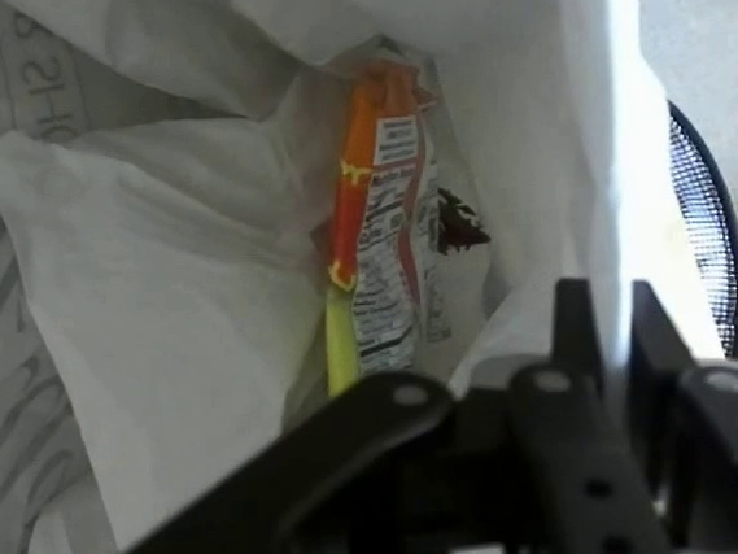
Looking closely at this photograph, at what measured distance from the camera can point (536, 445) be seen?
0.109 metres

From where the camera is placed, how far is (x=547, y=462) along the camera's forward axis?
0.103 metres

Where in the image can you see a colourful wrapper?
(383,227)

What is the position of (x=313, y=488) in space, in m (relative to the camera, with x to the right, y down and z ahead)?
(-0.006, 0.023, 0.105)

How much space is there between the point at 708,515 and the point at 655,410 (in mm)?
21

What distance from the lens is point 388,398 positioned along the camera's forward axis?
0.121 meters

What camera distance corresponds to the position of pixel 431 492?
118 mm

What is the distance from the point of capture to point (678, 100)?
1.532 meters

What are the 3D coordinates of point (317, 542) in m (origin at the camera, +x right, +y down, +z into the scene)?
(-0.005, 0.028, 0.100)

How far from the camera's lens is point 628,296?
146 millimetres

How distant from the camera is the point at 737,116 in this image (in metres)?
1.576

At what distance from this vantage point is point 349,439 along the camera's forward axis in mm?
114
